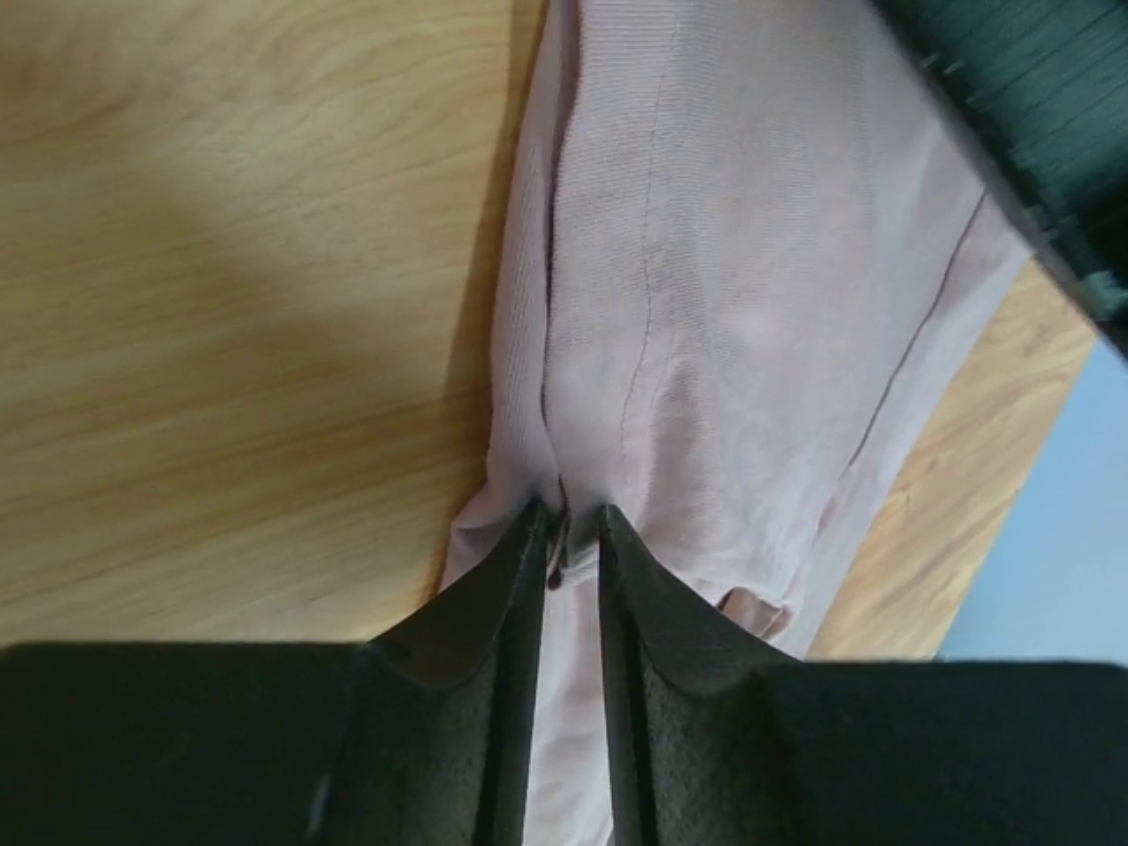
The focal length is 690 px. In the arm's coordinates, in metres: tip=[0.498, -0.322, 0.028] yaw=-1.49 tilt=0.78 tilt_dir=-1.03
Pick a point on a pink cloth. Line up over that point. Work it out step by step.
Pink cloth: at (762, 259)
Going straight down, the gripper lands at: (564, 518)
Gap right in the image: about 0.061 m
Gap up in the image: about 0.044 m
Image right, in the arm's axes = (cos(yaw), sin(yaw)) = (cos(-1.49), sin(-1.49)) = (0.081, -0.997)
Image up, in the arm's axes = (-sin(yaw), cos(yaw)) = (0.997, 0.081)
Move = gap right * image right + gap up * image up = 0.061 * (0.081, -0.997) + 0.044 * (0.997, 0.081) = (0.049, -0.057) m
Target = tip + move = (0.498, -0.322) + (0.049, -0.057) = (0.547, -0.379) m
Distance to move = sqrt(0.049^2 + (-0.057)^2) = 0.075 m
Lined up before moving (within 0.02 m)? 0.075 >= 0.02, so no
